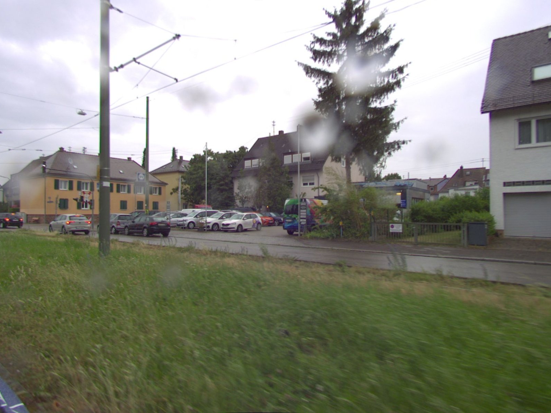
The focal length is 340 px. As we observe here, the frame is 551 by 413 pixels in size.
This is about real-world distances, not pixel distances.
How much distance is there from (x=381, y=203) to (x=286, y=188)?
23.8 m

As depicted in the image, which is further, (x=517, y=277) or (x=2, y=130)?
(x=2, y=130)

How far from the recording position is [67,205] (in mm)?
48760

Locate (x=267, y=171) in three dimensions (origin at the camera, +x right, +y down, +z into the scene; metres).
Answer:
(-1.06, -4.45, 44.67)

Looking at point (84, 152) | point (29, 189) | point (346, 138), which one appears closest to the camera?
point (346, 138)

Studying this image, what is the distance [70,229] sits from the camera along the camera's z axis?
22.9 metres

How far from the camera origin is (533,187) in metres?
16.5

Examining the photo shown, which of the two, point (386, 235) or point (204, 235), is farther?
point (204, 235)

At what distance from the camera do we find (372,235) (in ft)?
59.7

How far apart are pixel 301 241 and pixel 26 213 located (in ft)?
166

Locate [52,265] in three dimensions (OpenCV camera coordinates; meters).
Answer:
(-4.89, 1.26, 7.33)

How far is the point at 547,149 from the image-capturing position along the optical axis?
16.2 metres

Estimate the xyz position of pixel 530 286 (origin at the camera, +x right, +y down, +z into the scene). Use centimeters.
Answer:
(1192, 363, 1661)

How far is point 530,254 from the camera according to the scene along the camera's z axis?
42.3 ft

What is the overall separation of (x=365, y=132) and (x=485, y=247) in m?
8.82

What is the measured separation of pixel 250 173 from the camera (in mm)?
50064

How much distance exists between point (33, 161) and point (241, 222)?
7407 centimetres

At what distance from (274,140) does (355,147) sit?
35.4 m

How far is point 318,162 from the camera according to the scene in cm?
4373

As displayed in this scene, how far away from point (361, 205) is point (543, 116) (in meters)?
9.45

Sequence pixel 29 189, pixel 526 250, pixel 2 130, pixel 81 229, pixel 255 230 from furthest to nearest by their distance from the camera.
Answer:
pixel 29 189, pixel 2 130, pixel 255 230, pixel 81 229, pixel 526 250

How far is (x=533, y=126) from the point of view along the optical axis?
16598 mm

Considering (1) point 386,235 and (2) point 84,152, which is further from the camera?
(2) point 84,152
